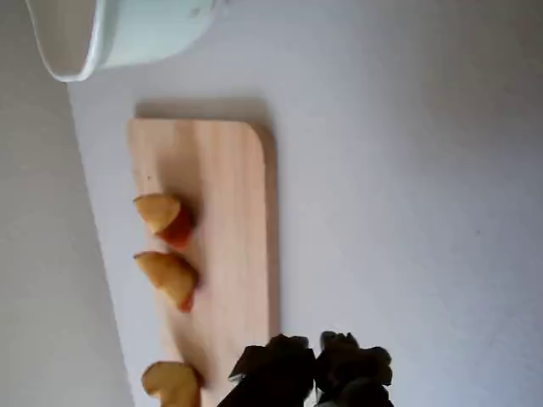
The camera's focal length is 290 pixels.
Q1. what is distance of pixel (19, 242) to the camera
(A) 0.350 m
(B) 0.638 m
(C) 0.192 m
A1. A

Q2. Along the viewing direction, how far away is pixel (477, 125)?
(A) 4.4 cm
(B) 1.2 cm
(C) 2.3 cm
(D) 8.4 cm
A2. D

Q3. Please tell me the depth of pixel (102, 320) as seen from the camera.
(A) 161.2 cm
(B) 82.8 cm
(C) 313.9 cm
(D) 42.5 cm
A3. D

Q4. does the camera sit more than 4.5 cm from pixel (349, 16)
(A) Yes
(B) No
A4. A

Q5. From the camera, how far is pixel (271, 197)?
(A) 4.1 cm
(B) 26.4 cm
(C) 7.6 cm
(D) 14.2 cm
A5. D

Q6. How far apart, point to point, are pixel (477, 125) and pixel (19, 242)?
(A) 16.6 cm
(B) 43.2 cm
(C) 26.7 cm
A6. B

